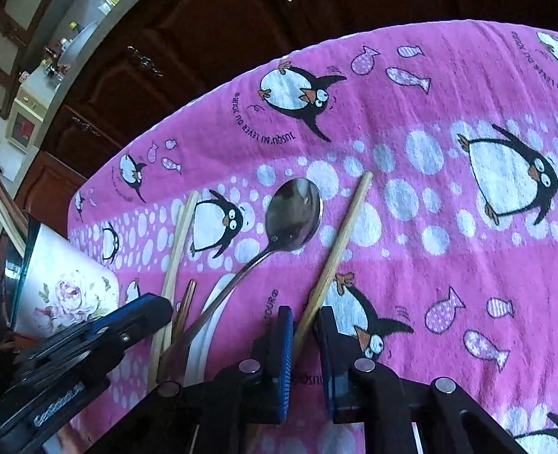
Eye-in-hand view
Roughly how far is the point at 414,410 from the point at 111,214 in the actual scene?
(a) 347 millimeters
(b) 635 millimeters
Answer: a
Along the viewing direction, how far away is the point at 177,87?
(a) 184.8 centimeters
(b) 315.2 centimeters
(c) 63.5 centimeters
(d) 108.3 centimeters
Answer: c
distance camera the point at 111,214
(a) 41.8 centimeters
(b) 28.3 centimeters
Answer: b
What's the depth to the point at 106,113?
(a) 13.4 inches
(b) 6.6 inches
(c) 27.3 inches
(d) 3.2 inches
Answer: c
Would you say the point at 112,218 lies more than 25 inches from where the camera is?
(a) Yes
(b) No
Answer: b
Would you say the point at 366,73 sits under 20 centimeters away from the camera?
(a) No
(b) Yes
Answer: b
